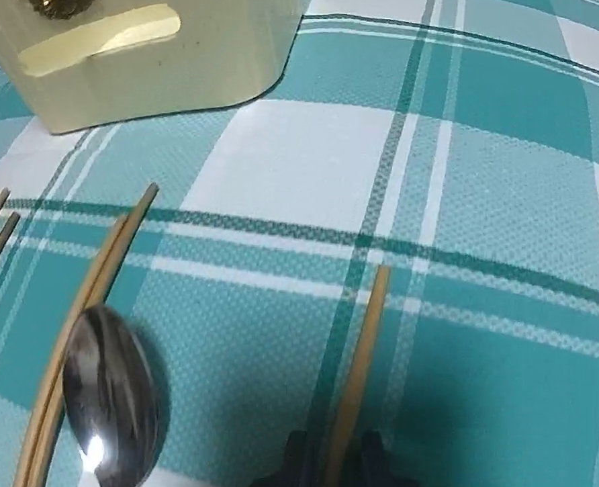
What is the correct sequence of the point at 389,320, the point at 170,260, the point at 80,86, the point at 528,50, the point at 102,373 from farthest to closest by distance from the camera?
the point at 528,50 → the point at 80,86 → the point at 170,260 → the point at 389,320 → the point at 102,373

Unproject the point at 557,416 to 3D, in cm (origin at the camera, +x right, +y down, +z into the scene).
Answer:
(8.6, 5.4, 10.9)

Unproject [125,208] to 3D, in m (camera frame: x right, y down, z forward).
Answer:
(-0.080, -0.019, 0.180)

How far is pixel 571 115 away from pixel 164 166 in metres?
0.210

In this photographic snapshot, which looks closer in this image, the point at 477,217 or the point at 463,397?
the point at 463,397

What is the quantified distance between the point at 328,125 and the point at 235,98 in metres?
0.051

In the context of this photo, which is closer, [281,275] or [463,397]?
[463,397]

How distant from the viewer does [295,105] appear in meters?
0.200

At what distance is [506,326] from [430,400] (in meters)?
0.039

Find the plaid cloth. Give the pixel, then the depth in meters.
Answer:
[541,206], 0.152 meters

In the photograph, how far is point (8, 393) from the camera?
0.459 feet

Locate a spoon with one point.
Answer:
[111,394]

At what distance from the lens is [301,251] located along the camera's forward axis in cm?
15.4

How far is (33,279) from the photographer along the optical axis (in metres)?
0.168

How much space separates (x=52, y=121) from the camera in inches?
8.46

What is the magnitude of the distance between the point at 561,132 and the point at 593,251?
0.232ft

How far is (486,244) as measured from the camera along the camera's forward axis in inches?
5.79

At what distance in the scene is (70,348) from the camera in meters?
0.119

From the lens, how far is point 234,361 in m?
0.135
